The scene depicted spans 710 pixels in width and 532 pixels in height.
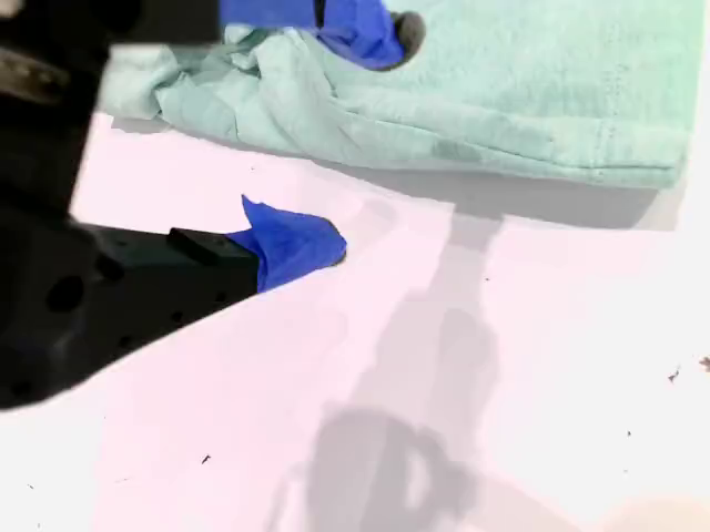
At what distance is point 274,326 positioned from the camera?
0.190 metres

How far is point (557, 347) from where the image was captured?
0.421 feet

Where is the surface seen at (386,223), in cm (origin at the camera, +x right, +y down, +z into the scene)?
(1.1, -1.9, 17.1)

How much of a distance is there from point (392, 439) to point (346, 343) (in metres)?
0.039

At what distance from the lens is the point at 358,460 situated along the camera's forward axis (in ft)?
0.503

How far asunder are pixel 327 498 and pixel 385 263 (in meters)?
0.088

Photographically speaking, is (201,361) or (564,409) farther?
(201,361)

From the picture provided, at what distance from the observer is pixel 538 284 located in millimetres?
134

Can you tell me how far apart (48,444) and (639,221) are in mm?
325

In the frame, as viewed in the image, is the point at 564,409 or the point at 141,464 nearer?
the point at 564,409

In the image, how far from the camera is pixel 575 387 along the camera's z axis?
0.123 m

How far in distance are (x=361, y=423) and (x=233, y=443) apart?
64 millimetres

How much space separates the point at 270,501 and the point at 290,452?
20 millimetres

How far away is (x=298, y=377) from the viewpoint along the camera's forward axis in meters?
0.176

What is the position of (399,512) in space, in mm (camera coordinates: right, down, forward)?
(14, 78, 140)

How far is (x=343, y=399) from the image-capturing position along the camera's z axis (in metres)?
0.163

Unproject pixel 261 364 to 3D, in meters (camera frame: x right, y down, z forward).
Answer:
(-0.042, 0.040, 0.189)

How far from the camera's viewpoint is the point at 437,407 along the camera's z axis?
144 mm

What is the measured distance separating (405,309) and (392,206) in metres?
0.042

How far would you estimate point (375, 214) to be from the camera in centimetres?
17.5

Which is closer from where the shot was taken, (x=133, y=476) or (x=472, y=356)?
(x=472, y=356)
